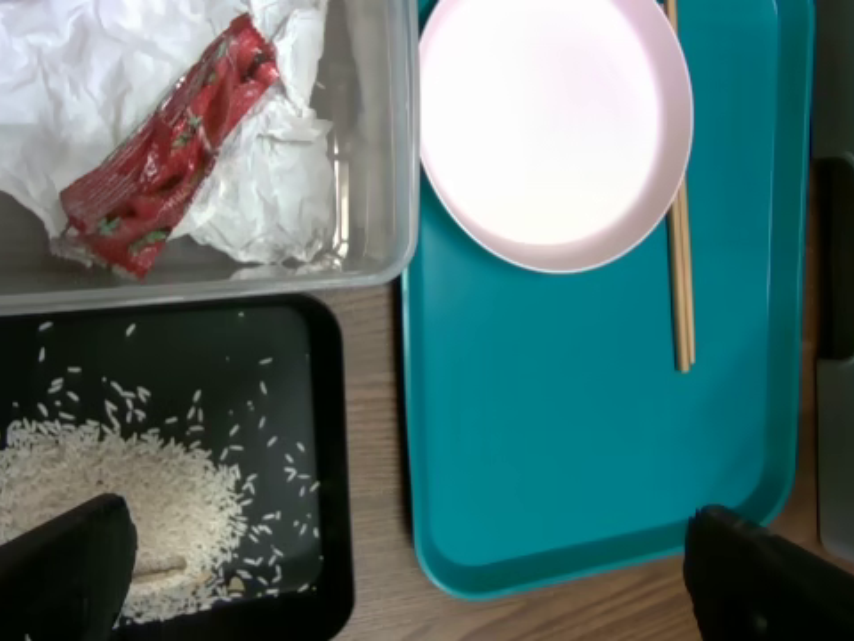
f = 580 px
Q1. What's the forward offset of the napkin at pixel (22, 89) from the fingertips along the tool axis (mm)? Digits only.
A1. 203

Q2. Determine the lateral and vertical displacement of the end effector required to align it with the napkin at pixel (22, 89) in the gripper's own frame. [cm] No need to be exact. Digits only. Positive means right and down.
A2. (-17, -5)

